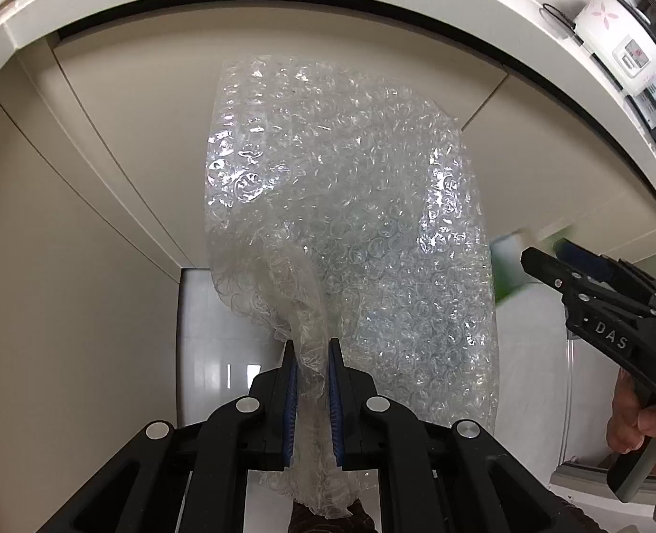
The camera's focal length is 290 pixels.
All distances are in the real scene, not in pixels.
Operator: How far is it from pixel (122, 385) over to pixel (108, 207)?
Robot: About 0.343 m.
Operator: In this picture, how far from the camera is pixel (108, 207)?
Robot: About 0.344 m.
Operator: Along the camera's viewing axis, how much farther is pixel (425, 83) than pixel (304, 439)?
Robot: About 0.082 m.
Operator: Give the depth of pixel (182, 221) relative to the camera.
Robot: About 0.427 m.
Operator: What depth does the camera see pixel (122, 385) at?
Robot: About 0.433 m.
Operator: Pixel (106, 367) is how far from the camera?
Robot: About 0.383 m.
